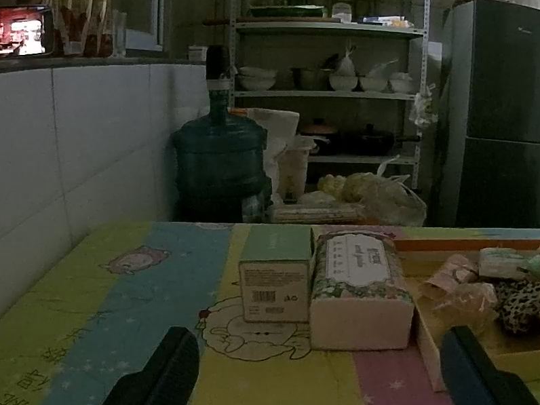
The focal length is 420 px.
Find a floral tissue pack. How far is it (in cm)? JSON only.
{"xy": [360, 292], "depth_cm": 33.2}
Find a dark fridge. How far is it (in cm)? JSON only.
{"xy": [503, 129], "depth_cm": 194.2}
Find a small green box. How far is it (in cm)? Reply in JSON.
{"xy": [275, 281], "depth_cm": 36.7}
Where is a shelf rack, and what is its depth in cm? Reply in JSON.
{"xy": [326, 74], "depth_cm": 208.8}
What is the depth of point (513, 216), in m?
2.119
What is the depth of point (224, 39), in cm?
190.9
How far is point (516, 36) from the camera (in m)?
1.753
